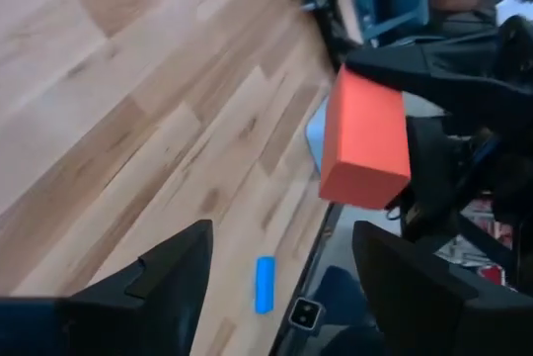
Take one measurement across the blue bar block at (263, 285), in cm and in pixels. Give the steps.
Real size ≈ 7.9 cm
Endpoints: (263, 314), (265, 256)
Size in pixels = √((265 - 263)² + (314 - 256)²) = 58 px
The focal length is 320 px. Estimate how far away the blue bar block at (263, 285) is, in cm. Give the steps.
Depth = focal length × real size / size in pixels = 320 × 7.9 / 58 = 43.6 cm
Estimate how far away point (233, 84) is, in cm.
41.7
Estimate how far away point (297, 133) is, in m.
0.540
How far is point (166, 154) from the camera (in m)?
0.337
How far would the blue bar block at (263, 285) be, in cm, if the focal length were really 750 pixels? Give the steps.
Depth = focal length × real size / size in pixels = 750 × 7.9 / 58 = 102.2 cm
